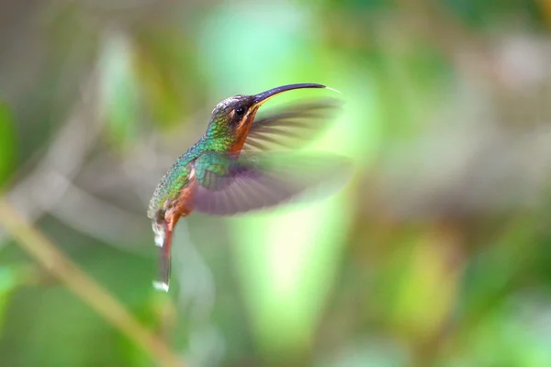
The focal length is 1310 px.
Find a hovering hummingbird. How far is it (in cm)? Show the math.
Pixel: (243, 166)
Edges: (153, 223), (335, 105)
Span in the image = sqrt((335 - 153)**2 + (223 - 105)**2) = 217 px
True span ~ 9.0 cm
Distance = focal length * true span / span in the image = 1310 * 9.0 / 217 = 54.3 cm
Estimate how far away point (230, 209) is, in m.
0.506
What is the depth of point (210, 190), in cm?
52.3
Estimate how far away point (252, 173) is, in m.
0.519
